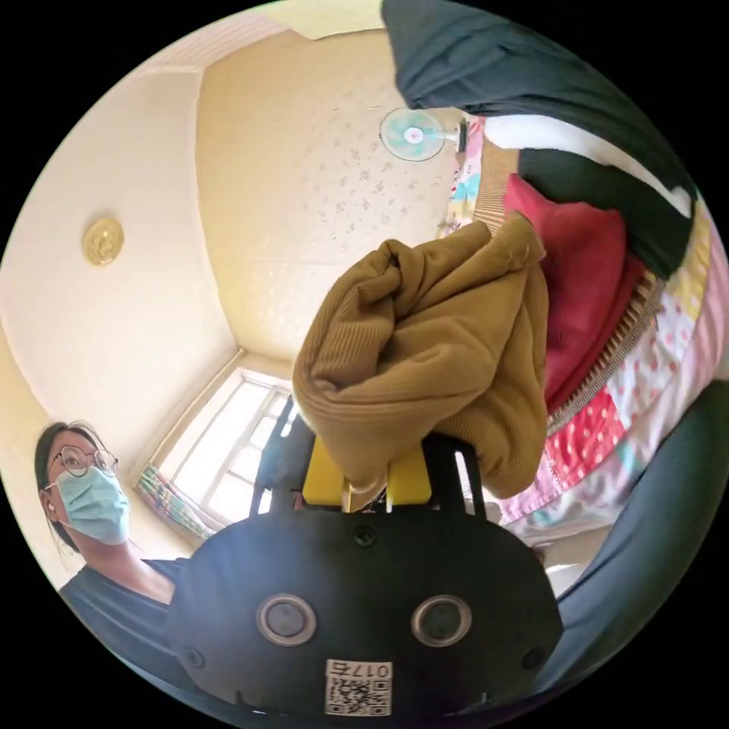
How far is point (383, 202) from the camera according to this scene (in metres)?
1.44

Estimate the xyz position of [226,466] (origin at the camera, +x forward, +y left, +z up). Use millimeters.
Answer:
(2185, 1743, -1198)

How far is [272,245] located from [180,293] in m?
1.26

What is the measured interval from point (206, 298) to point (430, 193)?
2.78 metres

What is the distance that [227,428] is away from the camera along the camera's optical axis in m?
2.48

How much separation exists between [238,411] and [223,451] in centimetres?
59.5

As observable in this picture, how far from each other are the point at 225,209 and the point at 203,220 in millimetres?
384

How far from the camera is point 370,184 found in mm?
1359

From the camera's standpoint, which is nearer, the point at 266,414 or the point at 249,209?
the point at 249,209

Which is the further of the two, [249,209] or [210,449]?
[210,449]

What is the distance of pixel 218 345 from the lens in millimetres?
2615

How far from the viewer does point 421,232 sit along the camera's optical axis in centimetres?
154.3

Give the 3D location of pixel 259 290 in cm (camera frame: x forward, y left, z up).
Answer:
(224.2, 125.7, 97.1)

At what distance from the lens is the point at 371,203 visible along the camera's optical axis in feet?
4.82

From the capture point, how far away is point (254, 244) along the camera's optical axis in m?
1.85

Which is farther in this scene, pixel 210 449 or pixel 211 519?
pixel 210 449

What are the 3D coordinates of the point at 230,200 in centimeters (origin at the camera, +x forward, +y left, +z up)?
(150.5, 139.8, 178.0)

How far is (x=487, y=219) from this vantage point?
61.3 cm

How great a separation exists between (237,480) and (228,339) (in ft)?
6.47

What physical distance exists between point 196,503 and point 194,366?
177.9 cm

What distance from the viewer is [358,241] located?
1.72m
